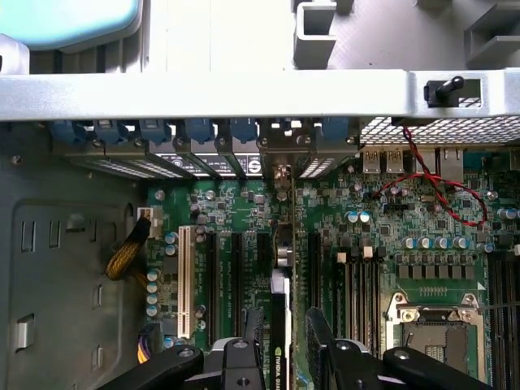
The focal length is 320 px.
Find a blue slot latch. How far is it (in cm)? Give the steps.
Pixel: (199, 131)
Edge pixels: (186, 132), (214, 129)
Size in pixels = sqrt((214 - 186)^2 + (132 - 129)^2) = 28 px
Actual size: about 1.2 cm
Distance from the camera = focal length * actual size / size in pixels = 320 * 1.2 / 28 = 13.7 cm
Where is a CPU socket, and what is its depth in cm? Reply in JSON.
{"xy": [431, 326], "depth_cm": 25.1}
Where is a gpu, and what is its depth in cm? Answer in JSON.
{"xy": [280, 326], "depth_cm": 18.4}
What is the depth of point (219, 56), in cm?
28.3
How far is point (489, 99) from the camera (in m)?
0.111
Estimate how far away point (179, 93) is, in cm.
11.3
